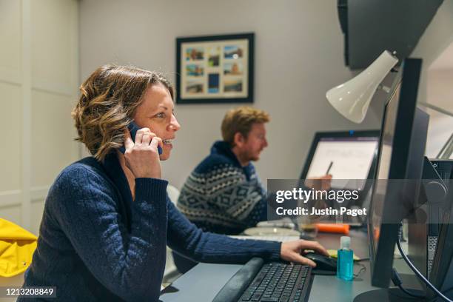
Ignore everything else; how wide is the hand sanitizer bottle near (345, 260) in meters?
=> around 0.03 m
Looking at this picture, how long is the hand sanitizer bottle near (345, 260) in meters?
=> around 0.10 m
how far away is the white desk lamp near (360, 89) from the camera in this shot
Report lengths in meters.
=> around 1.54 m
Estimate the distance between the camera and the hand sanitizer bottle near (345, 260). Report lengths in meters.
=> around 1.38 m
